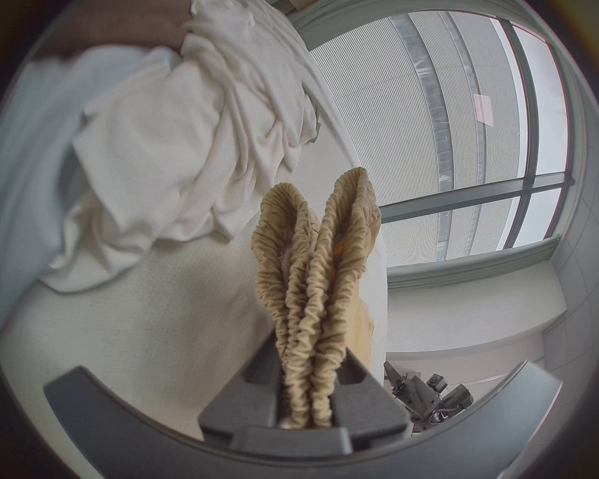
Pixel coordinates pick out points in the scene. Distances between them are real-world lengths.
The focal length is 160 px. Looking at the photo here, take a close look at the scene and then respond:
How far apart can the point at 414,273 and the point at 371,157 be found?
4.275ft

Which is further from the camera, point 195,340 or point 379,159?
point 379,159

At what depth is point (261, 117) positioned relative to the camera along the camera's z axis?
0.091 meters

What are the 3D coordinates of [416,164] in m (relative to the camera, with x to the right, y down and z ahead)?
(0.868, -0.558, 0.964)

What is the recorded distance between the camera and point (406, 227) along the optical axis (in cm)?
127.1

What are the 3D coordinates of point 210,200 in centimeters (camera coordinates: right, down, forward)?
(-5.0, -2.2, 8.2)

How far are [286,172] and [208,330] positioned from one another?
0.556ft

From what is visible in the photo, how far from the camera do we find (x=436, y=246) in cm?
129.2

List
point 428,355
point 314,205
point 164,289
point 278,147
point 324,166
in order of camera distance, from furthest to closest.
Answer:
point 428,355, point 324,166, point 314,205, point 278,147, point 164,289

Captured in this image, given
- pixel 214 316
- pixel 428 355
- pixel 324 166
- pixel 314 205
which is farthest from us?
pixel 428 355

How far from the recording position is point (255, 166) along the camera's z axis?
0.100 m

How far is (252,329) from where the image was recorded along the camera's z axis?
0.112m

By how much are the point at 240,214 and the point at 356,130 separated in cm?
115.3

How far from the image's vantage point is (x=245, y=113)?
0.243ft

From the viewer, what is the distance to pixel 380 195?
1.236 metres

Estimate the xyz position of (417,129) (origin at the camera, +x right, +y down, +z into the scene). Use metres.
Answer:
(0.783, -0.729, 0.786)

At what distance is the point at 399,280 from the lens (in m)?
1.657

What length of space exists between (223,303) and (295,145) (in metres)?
0.172

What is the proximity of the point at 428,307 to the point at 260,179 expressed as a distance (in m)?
2.225

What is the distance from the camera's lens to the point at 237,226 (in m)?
0.109

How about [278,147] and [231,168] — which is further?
[278,147]

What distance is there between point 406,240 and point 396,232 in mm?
154

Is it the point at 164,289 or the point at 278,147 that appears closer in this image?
the point at 164,289
